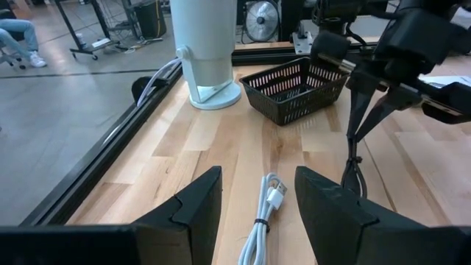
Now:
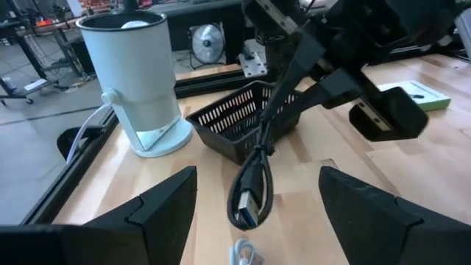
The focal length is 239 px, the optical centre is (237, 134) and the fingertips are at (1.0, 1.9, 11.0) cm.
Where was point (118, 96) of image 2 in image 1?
[188, 52]
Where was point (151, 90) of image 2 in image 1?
[215, 52]
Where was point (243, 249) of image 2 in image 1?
[271, 181]
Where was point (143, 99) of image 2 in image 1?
[207, 57]
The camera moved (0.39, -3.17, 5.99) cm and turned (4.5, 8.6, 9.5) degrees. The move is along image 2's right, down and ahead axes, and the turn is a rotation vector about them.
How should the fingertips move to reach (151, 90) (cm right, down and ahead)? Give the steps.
In image 1: (215, 52)
Lens distortion: small
Corrected for the turn = (215, 52) rotated by (-4.5, -8.6, -9.5) degrees = (167, 78)
Disparity in x = 167 − 151 = 16 px
Pixels from centre = 167 − 237 = -70 px
Depth = (focal length × move right − pixels from centre × move ahead) ÷ disparity = (239 × 0.39 − (-70) × 5.99) ÷ 16 = (93.21 − (-419.3)) ÷ 16 = 512.51 ÷ 16 = 32.0 cm
Right of the camera = (x − centre x) × depth ÷ focal length = (151 − 237) × 32.0 ÷ 239 = -11.5 cm
Down from the camera = (y − centre y) × depth ÷ focal length = (90 − 134) × 32.0 ÷ 239 = -5.9 cm
Offset = (right, down, depth) − fingertips = (-11.5, -5.9, 32.0) − (1.0, 1.9, 11.0) = (-12.5, -7.8, 21.0) cm
Would the fingertips close on that exact spot? no
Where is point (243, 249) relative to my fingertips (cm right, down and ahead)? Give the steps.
In image 1: (271, 181)
Lens distortion: small
Corrected for the turn = (271, 181) rotated by (-4.5, -8.6, -9.5) degrees = (244, 197)
Disparity in y = 197 − 249 = -52 px
Pixels from centre = 197 − 134 = 63 px
Depth = (focal length × move down − pixels from centre × move ahead) ÷ disparity = (239 × (-3.17) − 63 × 5.99) ÷ (-52) = (-757.63 − 377.37) ÷ (-52) = -1135 ÷ (-52) = 21.8 cm
Right of the camera = (x − centre x) × depth ÷ focal length = (243 − 237) × 21.8 ÷ 239 = 0.5 cm
Down from the camera = (y − centre y) × depth ÷ focal length = (249 − 134) × 21.8 ÷ 239 = 10.5 cm
Offset = (right, down, depth) − fingertips = (0.5, 10.5, 21.8) − (1.0, 1.9, 11.0) = (-0.5, 8.6, 10.8) cm
Would the fingertips close on that exact spot? no
